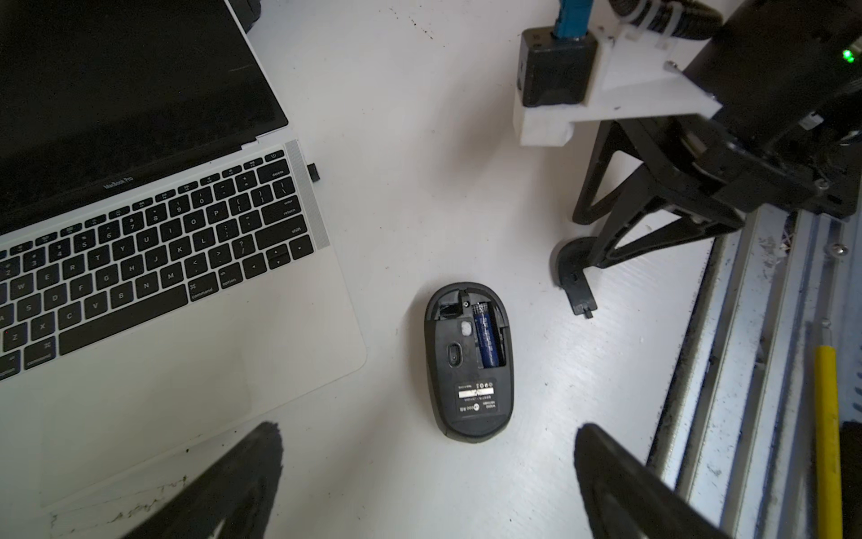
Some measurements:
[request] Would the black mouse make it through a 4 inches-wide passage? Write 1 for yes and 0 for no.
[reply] 1
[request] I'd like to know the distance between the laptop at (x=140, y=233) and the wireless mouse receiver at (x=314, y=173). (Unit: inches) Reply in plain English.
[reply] The laptop and the wireless mouse receiver sit about 5.9 inches from each other.
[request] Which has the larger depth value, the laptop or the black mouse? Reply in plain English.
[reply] Of the laptop and the black mouse, the more distant from the viewpoint is the laptop.
